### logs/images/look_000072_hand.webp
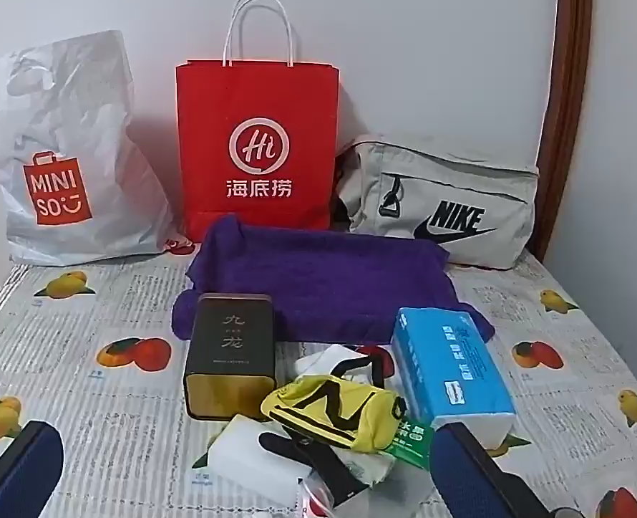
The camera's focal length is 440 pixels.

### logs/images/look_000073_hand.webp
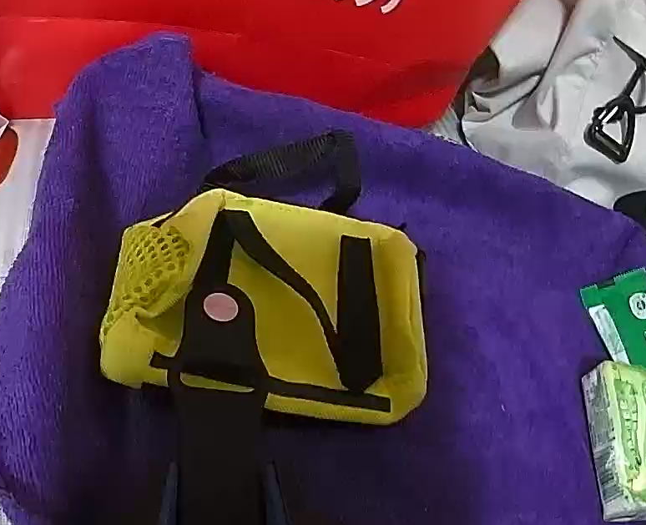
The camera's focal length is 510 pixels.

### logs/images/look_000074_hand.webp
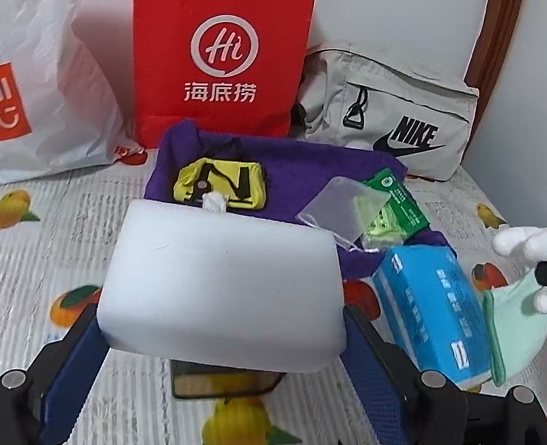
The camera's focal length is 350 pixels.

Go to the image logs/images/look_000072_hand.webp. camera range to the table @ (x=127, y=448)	33.6 centimeters
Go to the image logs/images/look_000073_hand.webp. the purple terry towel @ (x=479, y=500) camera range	17.4 centimeters
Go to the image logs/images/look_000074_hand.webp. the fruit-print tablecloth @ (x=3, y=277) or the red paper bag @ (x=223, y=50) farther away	The red paper bag
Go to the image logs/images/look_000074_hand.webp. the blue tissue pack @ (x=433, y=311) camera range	29.3 centimeters
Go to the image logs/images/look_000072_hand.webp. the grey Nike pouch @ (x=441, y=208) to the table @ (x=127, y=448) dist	54.8 centimeters
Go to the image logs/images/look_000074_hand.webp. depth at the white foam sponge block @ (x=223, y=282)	11.0 centimeters
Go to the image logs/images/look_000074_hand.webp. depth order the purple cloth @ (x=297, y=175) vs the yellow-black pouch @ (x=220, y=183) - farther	The purple cloth
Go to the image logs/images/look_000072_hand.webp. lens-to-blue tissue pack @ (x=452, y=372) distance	39.1 centimeters
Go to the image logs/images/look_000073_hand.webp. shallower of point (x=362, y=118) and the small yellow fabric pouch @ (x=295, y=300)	The small yellow fabric pouch @ (x=295, y=300)
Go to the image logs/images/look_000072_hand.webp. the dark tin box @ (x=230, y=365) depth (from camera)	36.2 centimeters
